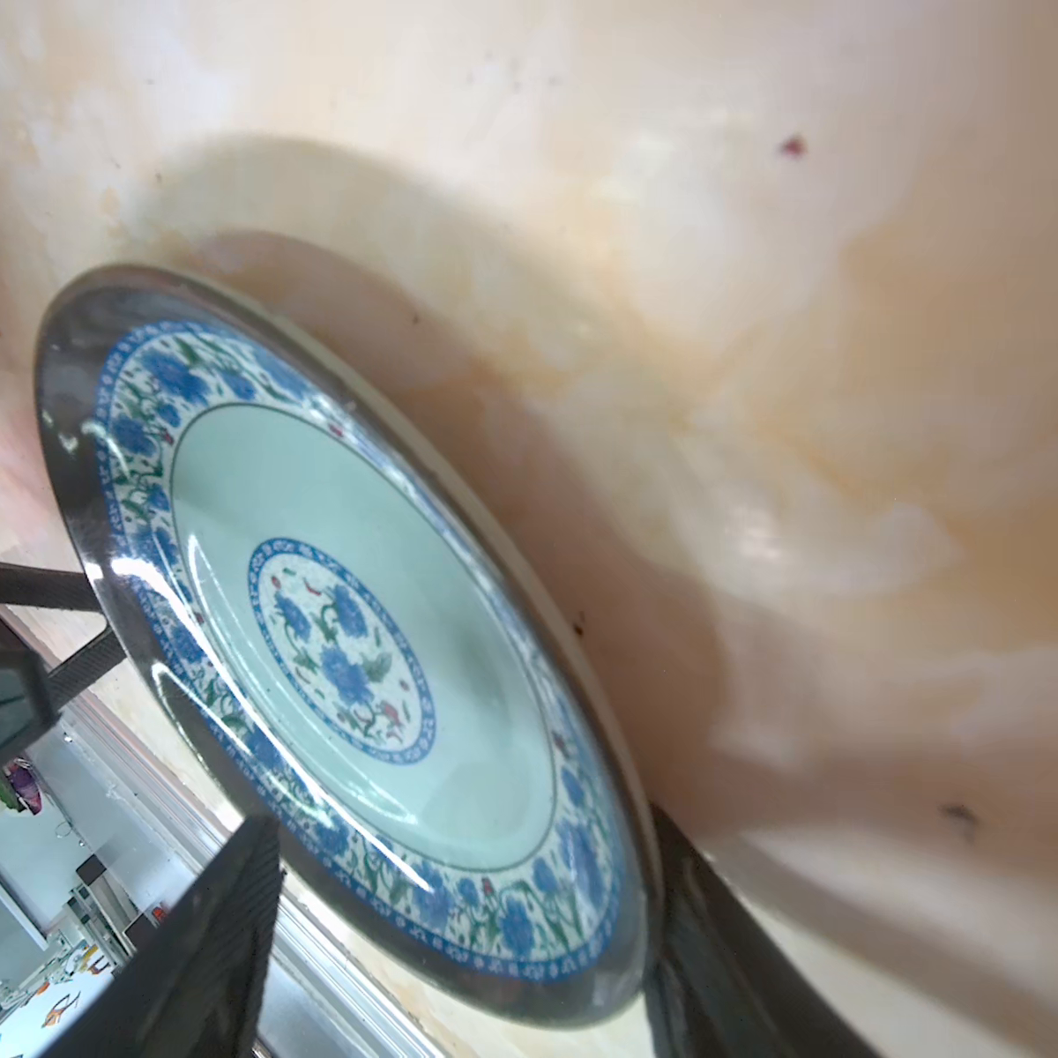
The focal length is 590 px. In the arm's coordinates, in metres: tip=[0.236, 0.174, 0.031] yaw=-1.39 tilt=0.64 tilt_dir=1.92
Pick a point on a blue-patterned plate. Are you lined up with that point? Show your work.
Blue-patterned plate: pixel (339, 644)
Going straight down, the gripper lands at: (496, 769)
Offset right in the picture ≈ -0.040 m
Offset up in the picture ≈ 0.005 m
Picture right, in the arm's axes = (cos(yaw), sin(yaw)) = (cos(-1.39), sin(-1.39)) = (0.180, -0.984)
Picture up, in the arm's axes = (-sin(yaw), cos(yaw)) = (0.984, 0.180)
Move = offset right × picture right + offset up × picture up = -0.040 × (0.180, -0.984) + 0.005 × (0.984, 0.180) = (-0.002, 0.040) m
New position = tip + move = (0.236, 0.174) + (-0.002, 0.040) = (0.234, 0.214) m
Distance to move = √((-0.002)² + 0.040²) = 0.040 m
Lined up (within 0.02 m)? 0.040 ≥ 0.02, so no
